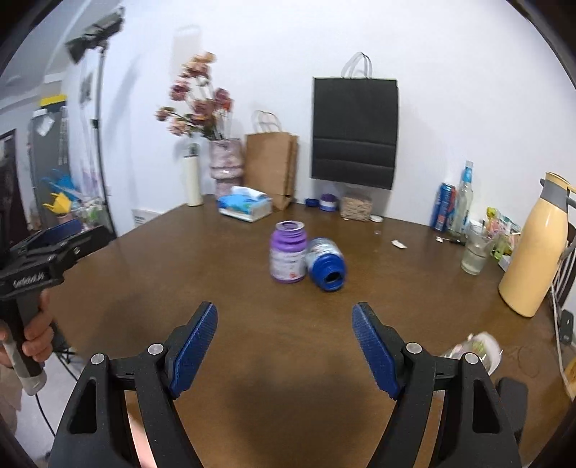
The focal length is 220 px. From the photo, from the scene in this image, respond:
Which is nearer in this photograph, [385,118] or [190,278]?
[190,278]

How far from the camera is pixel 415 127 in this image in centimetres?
54.5

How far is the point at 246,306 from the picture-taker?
33.9 centimetres

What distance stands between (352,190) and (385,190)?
121 mm

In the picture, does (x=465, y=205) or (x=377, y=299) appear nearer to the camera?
(x=377, y=299)

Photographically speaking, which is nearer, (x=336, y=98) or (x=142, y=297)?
(x=142, y=297)

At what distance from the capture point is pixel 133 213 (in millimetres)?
1266

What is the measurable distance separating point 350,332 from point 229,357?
172mm

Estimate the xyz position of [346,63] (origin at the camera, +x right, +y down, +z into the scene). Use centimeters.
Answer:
(20.3, -59.1, 52.1)

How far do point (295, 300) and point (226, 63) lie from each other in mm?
907

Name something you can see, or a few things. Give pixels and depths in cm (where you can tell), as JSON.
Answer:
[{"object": "glass", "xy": [475, 252]}, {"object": "yellow jug", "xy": [533, 252]}, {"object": "blue container", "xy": [326, 262], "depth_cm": 35.3}, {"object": "brown table", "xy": [216, 252], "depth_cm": 48.3}, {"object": "purple container", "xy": [288, 257], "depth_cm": 36.7}, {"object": "clear jar", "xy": [475, 351]}]

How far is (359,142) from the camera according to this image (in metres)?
0.535

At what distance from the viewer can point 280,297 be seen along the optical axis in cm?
35.9

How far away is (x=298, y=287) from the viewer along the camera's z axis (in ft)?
1.255

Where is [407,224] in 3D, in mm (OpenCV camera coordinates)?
(420, -70, 669)

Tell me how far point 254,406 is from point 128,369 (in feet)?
0.616

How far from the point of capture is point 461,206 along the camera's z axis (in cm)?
55.0

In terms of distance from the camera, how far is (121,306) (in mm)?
305
